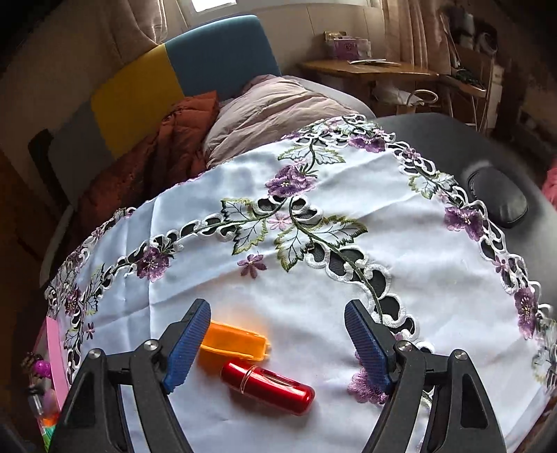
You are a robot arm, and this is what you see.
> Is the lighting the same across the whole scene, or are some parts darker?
The lighting is uneven, with the tabletop brightly lit and the edges and corners of the room much darker.
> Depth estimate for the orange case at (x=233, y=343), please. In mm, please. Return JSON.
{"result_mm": 157}
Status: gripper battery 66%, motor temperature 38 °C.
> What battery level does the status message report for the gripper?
The gripper battery is at 66%.
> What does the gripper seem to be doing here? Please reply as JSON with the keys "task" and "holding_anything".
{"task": "reaching toward small objects on a table, perhaps to pick one up", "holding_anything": false}
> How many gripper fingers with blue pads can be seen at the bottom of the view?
Two gripper fingers with blue pads can be seen.
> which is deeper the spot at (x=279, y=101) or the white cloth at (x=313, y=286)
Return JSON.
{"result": "spot at (x=279, y=101)"}
